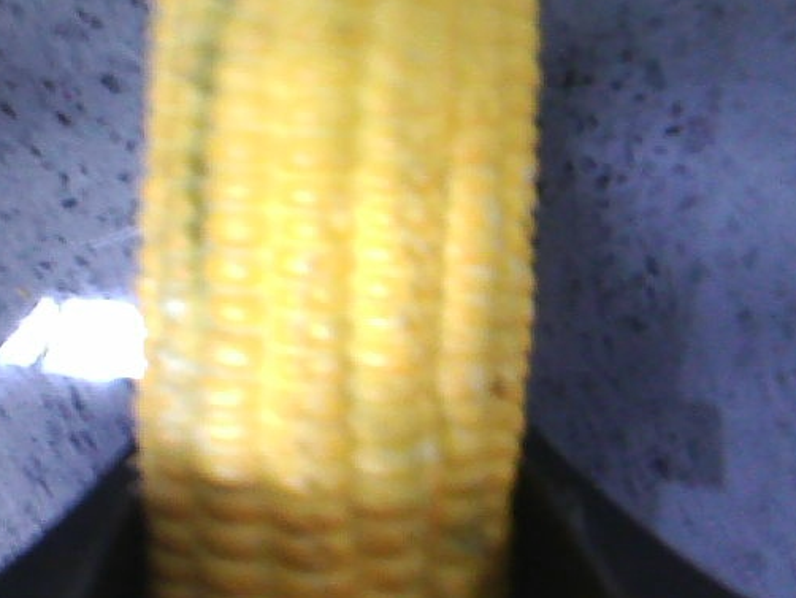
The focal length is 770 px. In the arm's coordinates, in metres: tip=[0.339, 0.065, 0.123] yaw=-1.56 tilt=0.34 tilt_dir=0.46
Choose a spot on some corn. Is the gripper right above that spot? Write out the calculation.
Corn: at (338, 194)
Spot straight below the gripper: (323, 484)
Offset right in the image ≈ 0.007 m
Offset up in the image ≈ 0.042 m
Image right, in the arm's axes = (cos(yaw), sin(yaw)) = (cos(-1.56), sin(-1.56)) = (0.011, -1.000)
Image up, in the arm's axes = (-sin(yaw), cos(yaw)) = (1.000, 0.011)
Move = offset right * image right + offset up * image up = 0.007 * (0.011, -1.000) + 0.042 * (1.000, 0.011) = (0.042, -0.007) m
Goal = tip + move = (0.339, 0.065) + (0.042, -0.007) = (0.381, 0.058) m
Length of the move = sqrt(0.042^2 + (-0.007)^2) = 0.043 m
Lined up (within 0.02 m)? 0.043 >= 0.02, so no
